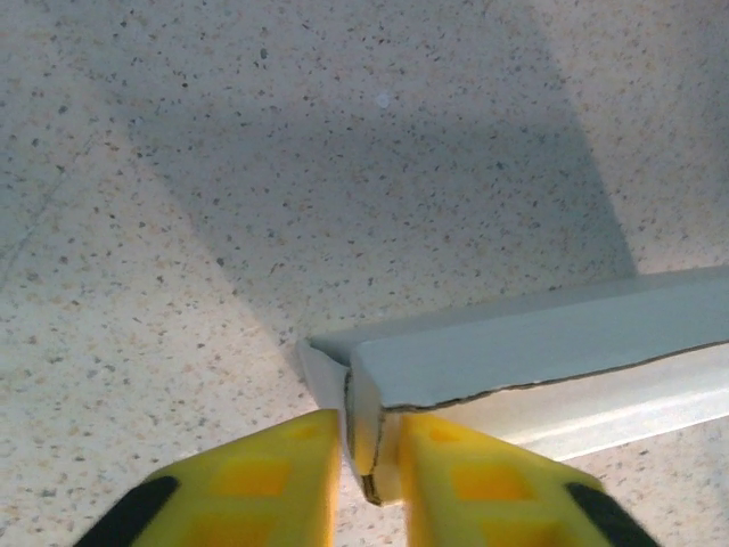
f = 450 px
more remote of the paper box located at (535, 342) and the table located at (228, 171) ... table
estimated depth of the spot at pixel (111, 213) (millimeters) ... 200
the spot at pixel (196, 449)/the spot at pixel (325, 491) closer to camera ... spot at pixel (325, 491)
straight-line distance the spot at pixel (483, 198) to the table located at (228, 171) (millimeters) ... 133
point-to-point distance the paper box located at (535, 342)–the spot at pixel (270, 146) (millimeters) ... 160
